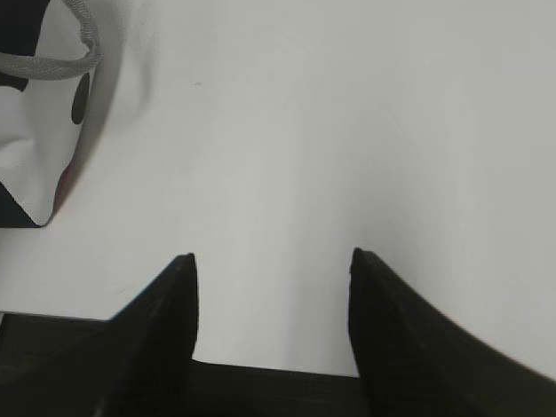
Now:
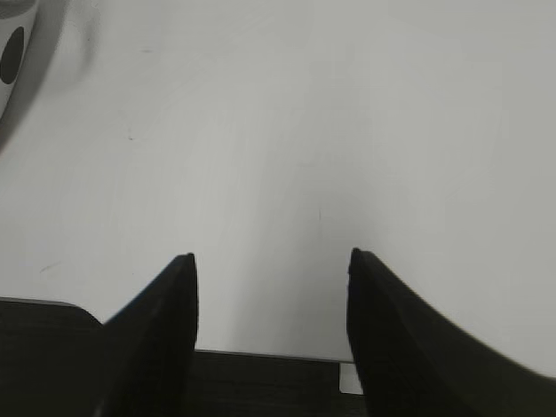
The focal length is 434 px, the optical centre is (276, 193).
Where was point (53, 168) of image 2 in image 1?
[121, 199]
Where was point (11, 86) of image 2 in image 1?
[80, 126]
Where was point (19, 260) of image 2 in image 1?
[96, 285]
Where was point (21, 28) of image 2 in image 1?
[87, 74]
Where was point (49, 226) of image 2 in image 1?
[119, 254]
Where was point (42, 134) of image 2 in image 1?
[109, 168]
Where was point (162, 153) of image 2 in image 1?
[215, 183]
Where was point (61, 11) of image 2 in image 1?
[120, 47]
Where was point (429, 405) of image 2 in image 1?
on the gripper
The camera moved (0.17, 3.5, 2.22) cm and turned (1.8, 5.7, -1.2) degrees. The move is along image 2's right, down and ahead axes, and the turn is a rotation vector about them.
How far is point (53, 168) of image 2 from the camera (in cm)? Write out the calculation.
Same point in image 1: (121, 199)
Lens distortion: small
With the camera's turn undone = (121, 199) rotated by (-1.8, -5.7, 1.2) degrees = (70, 209)
Disparity in y = 209 - 168 = 41 px
Pixels from centre = 209 - 193 = 16 px
Depth = (focal length * move down - pixels from centre * move ahead) / disparity = (434 * 3.5 - 16 * 2.22) / 41 = (1519 - 35.52) / 41 = 1483.48 / 41 = 36.2 cm
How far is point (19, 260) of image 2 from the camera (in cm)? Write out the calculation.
Same point in image 1: (96, 285)
Lens distortion: small
With the camera's turn undone = (96, 285) rotated by (-1.8, -5.7, 1.2) degrees = (39, 300)
Disparity in y = 300 - 260 = 40 px
Pixels from centre = 300 - 193 = 107 px
Depth = (focal length * move down - pixels from centre * move ahead) / disparity = (434 * 3.5 - 107 * 2.22) / 40 = (1519 - 237.54) / 40 = 1281.46 / 40 = 32.0 cm
